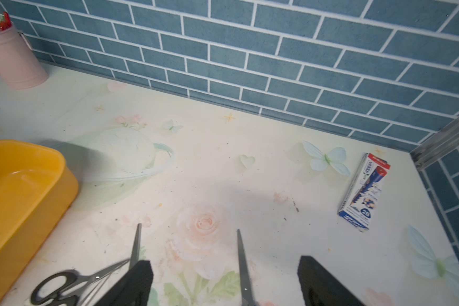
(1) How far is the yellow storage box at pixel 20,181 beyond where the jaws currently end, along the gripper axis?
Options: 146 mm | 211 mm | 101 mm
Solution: 211 mm
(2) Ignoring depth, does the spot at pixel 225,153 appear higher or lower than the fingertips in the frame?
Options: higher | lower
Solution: higher
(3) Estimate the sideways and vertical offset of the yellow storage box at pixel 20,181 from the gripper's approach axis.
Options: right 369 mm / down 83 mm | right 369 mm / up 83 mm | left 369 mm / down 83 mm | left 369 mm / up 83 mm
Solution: left 369 mm / down 83 mm
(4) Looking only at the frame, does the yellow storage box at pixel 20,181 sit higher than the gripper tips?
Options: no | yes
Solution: yes
